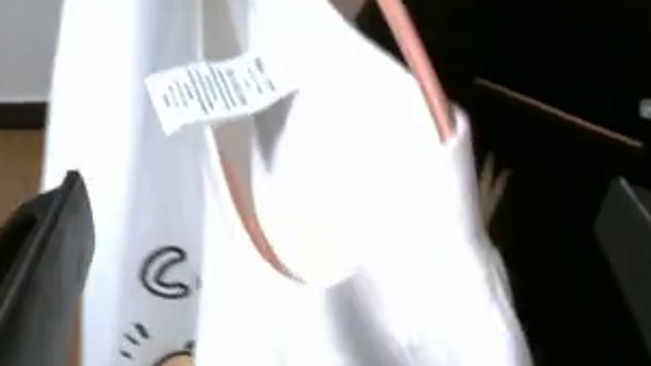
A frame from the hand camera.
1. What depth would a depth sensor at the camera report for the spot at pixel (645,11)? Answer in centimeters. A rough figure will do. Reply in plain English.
About 54 centimeters.
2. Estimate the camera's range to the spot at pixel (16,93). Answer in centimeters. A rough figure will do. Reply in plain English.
Around 188 centimeters.
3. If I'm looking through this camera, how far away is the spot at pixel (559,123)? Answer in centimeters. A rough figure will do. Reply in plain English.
Maybe 59 centimeters.
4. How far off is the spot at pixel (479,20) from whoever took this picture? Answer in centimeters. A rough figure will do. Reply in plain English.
Looks like 58 centimeters.
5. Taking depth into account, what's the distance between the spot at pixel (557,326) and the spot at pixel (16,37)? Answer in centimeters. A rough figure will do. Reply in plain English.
It's about 160 centimeters.
